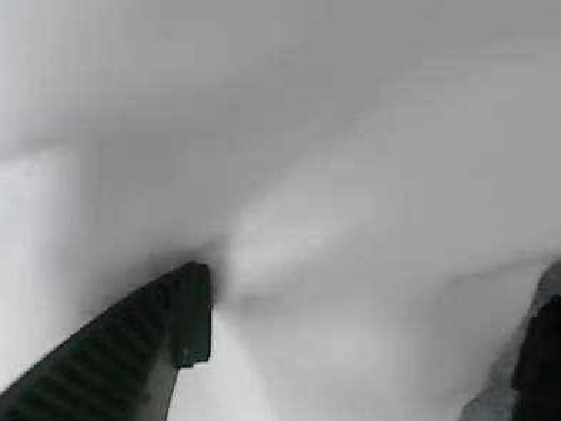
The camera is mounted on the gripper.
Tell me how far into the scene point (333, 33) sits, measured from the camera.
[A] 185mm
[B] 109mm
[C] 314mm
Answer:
[B] 109mm
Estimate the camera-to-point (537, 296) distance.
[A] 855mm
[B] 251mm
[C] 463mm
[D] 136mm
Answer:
[D] 136mm
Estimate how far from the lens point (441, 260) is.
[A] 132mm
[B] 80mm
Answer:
[A] 132mm
